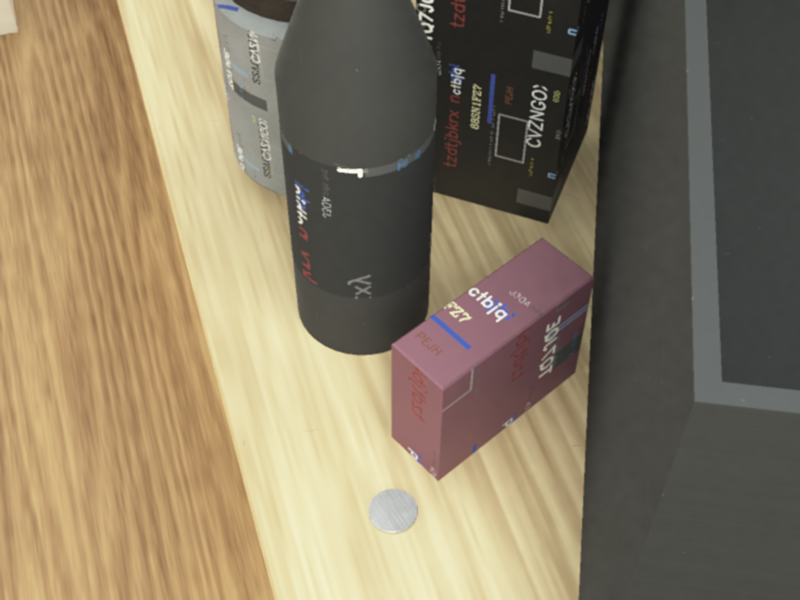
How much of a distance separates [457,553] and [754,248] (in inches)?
8.43

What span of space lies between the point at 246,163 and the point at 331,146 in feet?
0.526

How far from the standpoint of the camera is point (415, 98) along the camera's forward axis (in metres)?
0.426

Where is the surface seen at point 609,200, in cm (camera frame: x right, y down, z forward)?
(9.0, -4.3, 51.1)

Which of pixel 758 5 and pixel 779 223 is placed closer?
pixel 779 223

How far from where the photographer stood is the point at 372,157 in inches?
17.12

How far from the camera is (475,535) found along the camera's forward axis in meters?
0.472

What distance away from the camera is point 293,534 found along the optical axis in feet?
1.549

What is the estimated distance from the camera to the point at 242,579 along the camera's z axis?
1.182 meters

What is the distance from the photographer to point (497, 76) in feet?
1.707

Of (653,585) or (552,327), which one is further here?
(552,327)

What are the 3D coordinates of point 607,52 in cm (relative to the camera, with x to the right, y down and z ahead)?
(10.8, -12.9, 62.4)

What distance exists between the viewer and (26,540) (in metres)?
1.208

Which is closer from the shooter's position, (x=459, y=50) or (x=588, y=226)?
(x=459, y=50)

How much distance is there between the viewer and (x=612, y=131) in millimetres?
535

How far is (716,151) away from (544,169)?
0.110 meters

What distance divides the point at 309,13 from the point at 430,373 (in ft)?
0.446
